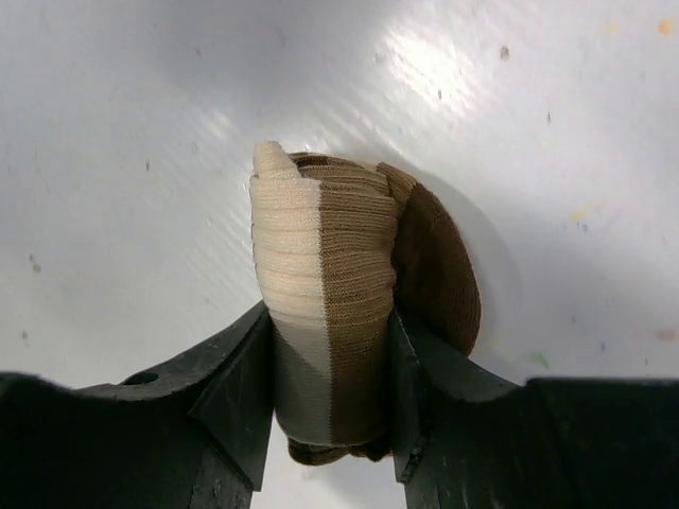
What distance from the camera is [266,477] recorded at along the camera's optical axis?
0.609ft

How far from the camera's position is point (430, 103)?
14.0cm

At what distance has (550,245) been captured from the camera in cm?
13.8

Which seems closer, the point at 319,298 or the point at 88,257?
the point at 319,298

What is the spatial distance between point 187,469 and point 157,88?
152 mm

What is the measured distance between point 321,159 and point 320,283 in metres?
0.038

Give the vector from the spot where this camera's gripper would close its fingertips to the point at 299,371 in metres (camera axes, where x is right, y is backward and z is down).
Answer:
(-0.008, 0.035, 0.014)

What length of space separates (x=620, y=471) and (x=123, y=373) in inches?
8.46

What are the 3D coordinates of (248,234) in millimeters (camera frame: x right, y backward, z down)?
(-40, -167, -7)

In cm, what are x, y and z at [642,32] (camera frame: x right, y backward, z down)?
(8.6, -12.1, -6.4)

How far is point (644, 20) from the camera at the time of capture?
120 mm

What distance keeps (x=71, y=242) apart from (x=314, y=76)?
0.137m

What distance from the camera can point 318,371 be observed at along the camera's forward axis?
11.3cm

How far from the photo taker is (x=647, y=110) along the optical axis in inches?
4.87

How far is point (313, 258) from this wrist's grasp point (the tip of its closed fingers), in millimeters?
45

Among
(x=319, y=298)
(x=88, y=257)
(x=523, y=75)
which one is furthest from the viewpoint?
(x=88, y=257)

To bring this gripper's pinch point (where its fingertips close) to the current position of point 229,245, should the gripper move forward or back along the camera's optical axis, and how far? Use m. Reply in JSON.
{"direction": "forward", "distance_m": 0.021}

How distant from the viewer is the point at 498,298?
0.145 metres

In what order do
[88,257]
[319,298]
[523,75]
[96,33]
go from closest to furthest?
1. [319,298]
2. [523,75]
3. [96,33]
4. [88,257]

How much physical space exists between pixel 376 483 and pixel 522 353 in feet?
0.268

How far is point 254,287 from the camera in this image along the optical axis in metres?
0.170

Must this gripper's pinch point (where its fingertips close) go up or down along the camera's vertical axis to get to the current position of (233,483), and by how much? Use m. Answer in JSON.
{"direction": "down", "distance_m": 0.029}

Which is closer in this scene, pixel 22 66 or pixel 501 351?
pixel 501 351

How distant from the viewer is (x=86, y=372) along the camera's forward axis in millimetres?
204

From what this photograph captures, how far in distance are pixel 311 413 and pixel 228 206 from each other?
0.295ft

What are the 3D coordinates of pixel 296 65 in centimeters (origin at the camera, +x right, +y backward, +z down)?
(-1.9, -15.0, -6.7)

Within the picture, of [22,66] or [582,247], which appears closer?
[582,247]
